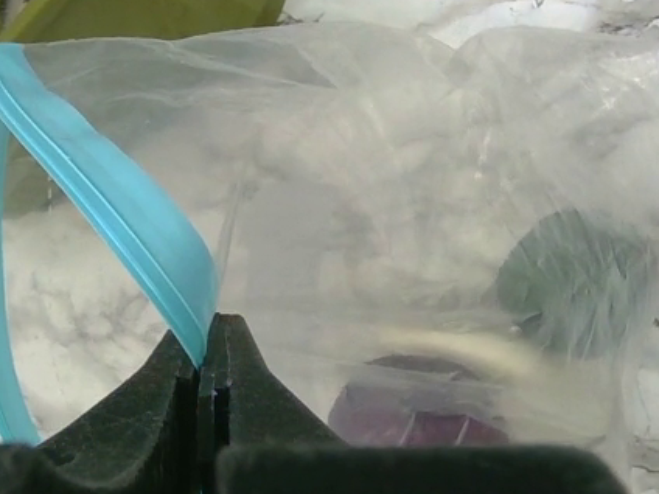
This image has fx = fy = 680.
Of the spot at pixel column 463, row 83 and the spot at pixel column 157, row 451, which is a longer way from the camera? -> the spot at pixel column 463, row 83
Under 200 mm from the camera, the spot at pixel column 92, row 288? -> no
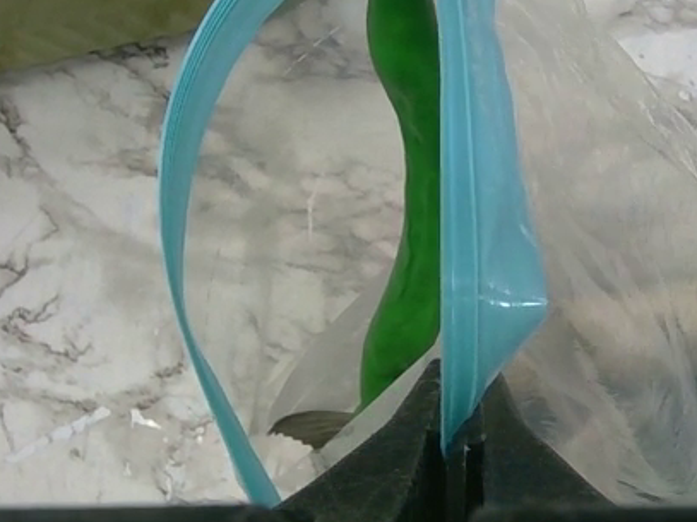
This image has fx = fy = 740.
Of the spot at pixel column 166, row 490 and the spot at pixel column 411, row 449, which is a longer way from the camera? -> the spot at pixel column 166, row 490
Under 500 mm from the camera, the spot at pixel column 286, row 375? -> yes
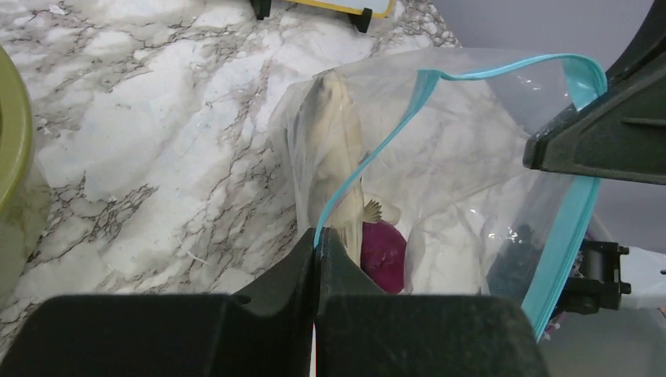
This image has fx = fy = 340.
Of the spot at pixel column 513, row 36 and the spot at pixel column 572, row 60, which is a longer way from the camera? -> the spot at pixel column 513, row 36
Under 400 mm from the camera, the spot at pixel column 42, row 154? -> yes
